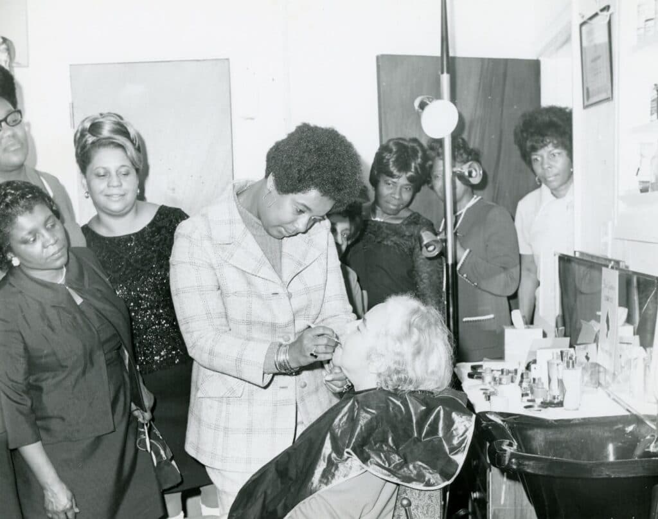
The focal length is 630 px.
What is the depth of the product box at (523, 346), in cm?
239.8
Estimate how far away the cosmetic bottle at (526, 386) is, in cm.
212.7
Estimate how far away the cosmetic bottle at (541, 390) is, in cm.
203.7
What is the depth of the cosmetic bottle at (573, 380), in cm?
194.7
